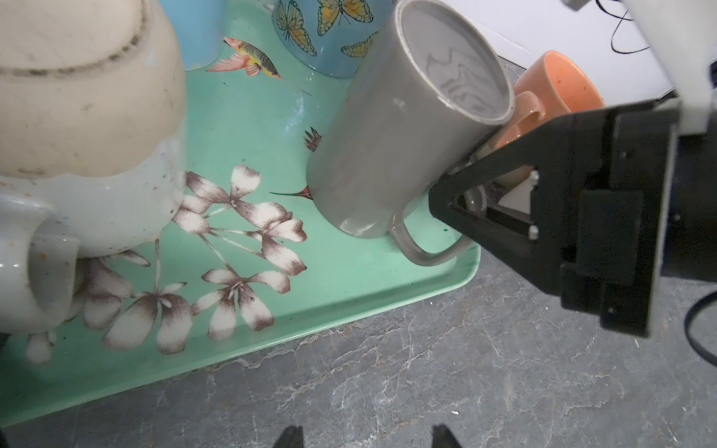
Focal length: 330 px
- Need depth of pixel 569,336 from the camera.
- 30 centimeters.
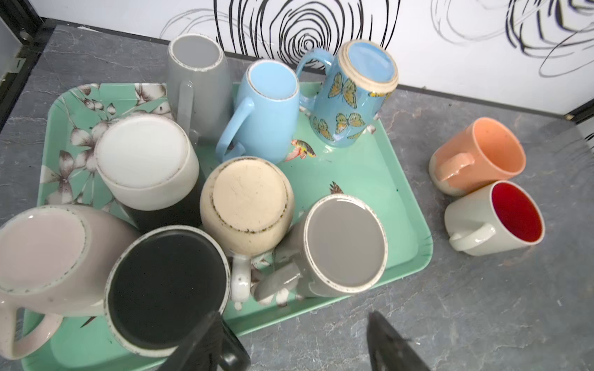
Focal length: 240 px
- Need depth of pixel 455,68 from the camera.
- 51 centimeters.
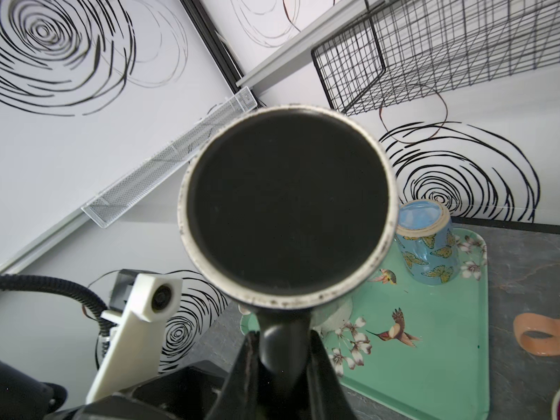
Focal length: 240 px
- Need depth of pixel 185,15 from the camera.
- 61 centimeters.
